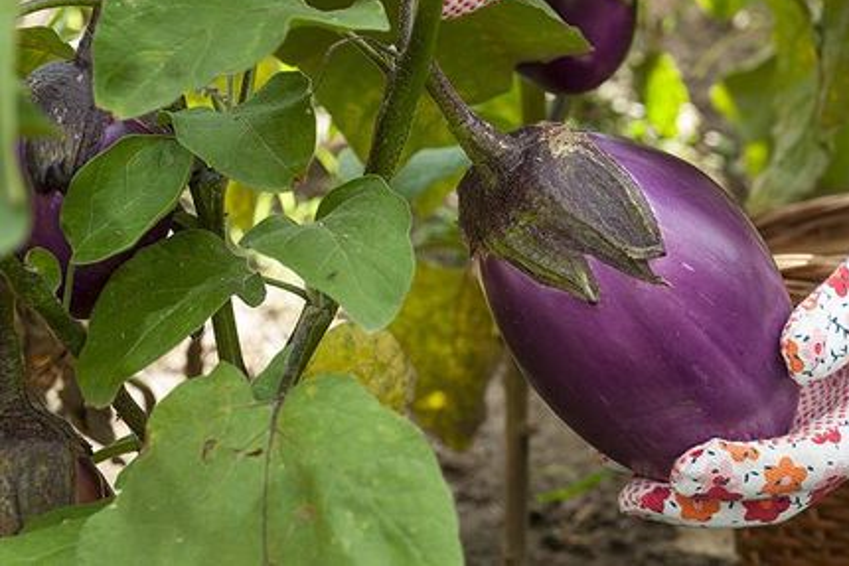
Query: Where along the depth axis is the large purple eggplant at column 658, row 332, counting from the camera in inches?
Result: 44.0
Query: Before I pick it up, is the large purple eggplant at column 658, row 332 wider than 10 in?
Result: no
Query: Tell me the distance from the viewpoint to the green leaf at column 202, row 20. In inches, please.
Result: 39.4
